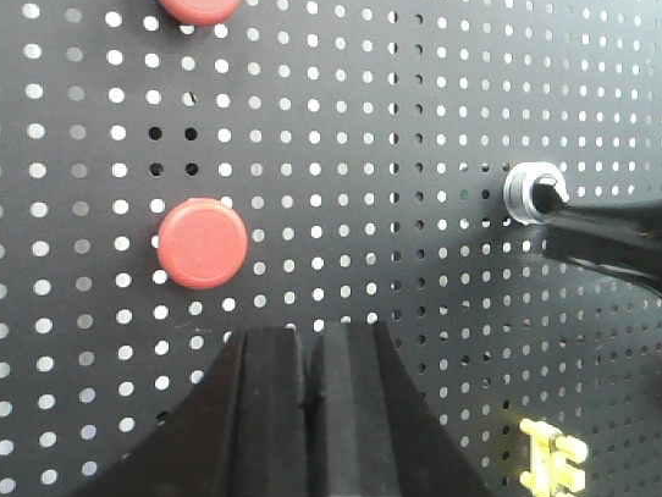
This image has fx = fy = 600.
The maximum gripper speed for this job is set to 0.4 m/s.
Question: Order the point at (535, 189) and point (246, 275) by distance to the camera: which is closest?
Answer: Point (246, 275).

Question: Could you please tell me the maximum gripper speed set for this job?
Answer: 0.4 m/s

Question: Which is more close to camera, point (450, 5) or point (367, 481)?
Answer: Point (367, 481).

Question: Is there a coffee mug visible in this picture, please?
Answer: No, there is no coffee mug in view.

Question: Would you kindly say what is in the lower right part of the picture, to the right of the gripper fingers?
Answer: It is a yellow plastic-looking piece attached to the board.

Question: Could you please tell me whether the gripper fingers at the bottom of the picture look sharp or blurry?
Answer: Somewhat blurry.

